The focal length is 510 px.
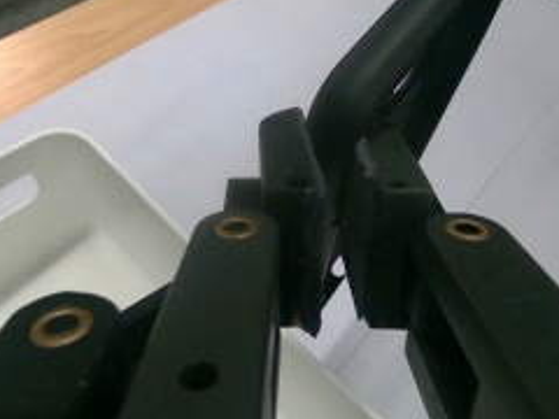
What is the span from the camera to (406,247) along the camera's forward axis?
0.089 m

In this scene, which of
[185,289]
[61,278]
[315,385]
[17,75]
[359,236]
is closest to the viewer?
[185,289]

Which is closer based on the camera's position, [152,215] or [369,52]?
[369,52]

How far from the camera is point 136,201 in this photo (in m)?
0.262

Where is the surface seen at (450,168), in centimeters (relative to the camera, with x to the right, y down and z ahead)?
(14.2, -3.4, 41.6)

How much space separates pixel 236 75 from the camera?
1.436 feet

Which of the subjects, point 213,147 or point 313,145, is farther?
point 213,147

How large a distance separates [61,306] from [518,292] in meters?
0.061

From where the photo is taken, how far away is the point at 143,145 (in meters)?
0.383

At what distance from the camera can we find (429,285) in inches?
3.08

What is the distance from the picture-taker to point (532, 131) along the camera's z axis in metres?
0.453

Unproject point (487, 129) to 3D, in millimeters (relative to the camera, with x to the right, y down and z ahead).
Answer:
(187, -72, 447)

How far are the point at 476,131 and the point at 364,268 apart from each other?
1.288 feet

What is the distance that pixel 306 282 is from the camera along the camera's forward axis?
0.093m

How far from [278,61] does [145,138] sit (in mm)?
145

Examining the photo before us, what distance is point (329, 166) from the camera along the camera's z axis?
10.5 cm

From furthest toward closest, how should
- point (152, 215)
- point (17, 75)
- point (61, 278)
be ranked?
point (17, 75), point (61, 278), point (152, 215)

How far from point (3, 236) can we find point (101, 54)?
23.3 centimetres

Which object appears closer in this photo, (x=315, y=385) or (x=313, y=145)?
(x=313, y=145)

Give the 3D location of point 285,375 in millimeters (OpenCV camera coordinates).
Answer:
(3, 84, 256)

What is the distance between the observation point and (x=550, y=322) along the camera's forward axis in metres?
0.061

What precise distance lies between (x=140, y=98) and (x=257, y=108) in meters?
0.094

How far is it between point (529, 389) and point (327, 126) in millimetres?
64
